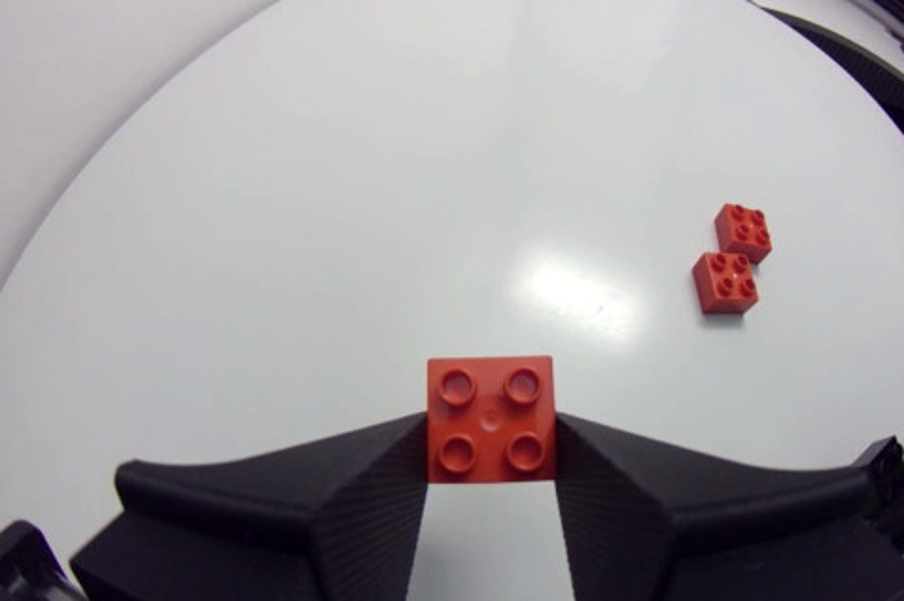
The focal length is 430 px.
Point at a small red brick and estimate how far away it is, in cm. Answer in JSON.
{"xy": [492, 416], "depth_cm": 10.0}
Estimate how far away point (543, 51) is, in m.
0.344
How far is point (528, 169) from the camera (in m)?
0.273
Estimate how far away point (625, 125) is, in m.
0.299
